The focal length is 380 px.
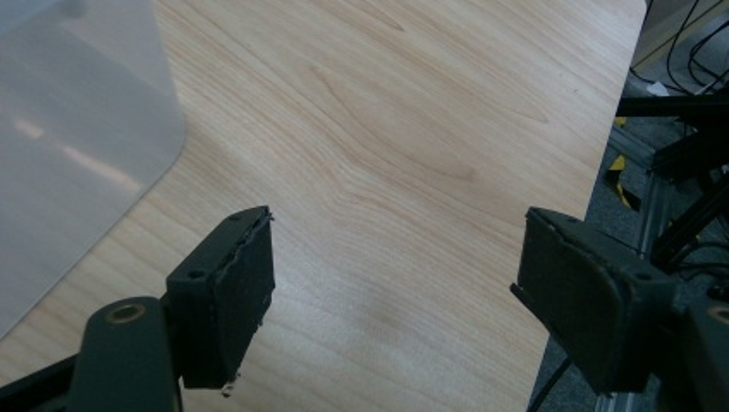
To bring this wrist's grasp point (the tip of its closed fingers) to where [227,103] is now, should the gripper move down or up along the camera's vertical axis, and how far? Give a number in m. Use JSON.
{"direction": "up", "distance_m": 0.053}

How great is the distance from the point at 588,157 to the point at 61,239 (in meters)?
0.250

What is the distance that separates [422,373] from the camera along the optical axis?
0.149 metres

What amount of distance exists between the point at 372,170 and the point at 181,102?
0.091 metres

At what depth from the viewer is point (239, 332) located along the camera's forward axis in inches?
3.04

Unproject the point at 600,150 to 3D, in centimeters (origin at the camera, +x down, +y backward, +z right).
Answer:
(-3.2, -21.6, 13.8)

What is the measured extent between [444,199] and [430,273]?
3.7cm

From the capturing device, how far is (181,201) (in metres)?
0.151

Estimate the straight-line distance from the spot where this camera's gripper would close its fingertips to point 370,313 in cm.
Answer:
5.5

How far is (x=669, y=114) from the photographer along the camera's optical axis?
0.915 m

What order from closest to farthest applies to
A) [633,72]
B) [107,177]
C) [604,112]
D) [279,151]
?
[107,177], [279,151], [604,112], [633,72]

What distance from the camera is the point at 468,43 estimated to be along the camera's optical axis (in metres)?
0.220

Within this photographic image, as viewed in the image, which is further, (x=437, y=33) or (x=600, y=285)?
(x=437, y=33)

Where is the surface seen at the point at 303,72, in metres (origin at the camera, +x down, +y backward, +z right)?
(-0.066, -0.186, -0.030)

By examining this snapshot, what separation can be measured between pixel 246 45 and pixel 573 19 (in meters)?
0.216

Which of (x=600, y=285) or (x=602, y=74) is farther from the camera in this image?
(x=602, y=74)

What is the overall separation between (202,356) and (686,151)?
4.271 ft

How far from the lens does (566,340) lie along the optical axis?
8.1 centimetres

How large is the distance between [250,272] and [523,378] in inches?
5.21

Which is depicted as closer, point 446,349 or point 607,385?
point 607,385

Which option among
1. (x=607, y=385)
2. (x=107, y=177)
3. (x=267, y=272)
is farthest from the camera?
(x=107, y=177)

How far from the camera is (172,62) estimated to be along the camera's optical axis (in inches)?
6.76

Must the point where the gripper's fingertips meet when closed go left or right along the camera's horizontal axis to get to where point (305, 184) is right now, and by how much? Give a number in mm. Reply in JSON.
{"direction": "left", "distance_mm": 35}

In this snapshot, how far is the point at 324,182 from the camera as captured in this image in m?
0.168

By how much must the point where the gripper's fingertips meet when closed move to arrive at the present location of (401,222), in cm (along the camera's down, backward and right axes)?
(0.1, -5.8, 0.8)

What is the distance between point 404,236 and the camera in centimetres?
16.8

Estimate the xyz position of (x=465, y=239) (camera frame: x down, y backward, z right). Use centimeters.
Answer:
(1.6, -17.5, 4.7)
